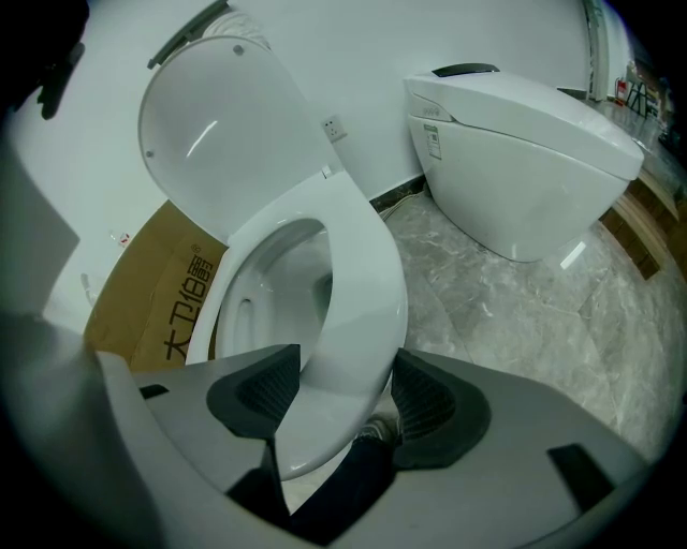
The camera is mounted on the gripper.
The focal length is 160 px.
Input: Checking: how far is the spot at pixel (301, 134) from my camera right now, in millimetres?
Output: The depth is 240 millimetres.
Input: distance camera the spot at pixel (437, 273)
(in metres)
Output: Looks like 0.525 metres.
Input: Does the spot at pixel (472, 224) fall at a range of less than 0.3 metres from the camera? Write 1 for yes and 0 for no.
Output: 0
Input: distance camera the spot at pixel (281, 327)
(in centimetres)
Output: Somewhere near 35.3 centimetres.
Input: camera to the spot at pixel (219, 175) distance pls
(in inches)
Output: The spot at pixel (219, 175) sits about 10.0 inches away.
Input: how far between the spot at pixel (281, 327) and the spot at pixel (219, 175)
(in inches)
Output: Looks like 14.2 inches.
